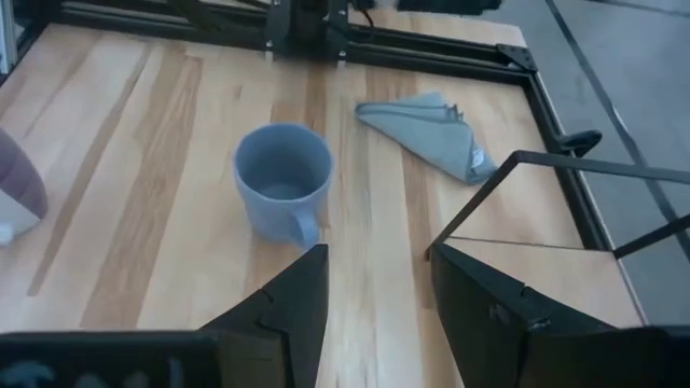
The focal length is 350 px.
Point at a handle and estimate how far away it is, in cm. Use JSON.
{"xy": [307, 233], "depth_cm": 30.9}
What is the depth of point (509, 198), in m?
0.454
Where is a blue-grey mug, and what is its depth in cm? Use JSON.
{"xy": [284, 157], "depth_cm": 35.7}
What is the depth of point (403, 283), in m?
0.371
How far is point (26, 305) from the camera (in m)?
0.304
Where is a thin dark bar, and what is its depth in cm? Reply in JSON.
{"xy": [662, 235], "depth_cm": 33.0}
